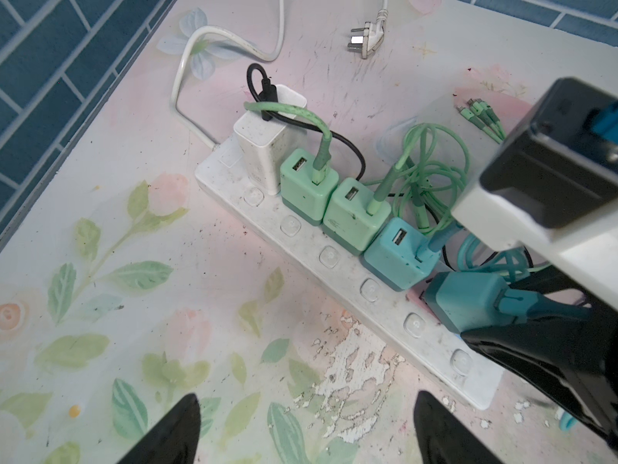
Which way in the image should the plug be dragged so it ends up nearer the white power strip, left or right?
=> left
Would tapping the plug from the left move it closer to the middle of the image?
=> no
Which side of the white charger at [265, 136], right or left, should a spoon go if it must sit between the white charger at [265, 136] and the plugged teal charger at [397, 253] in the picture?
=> right
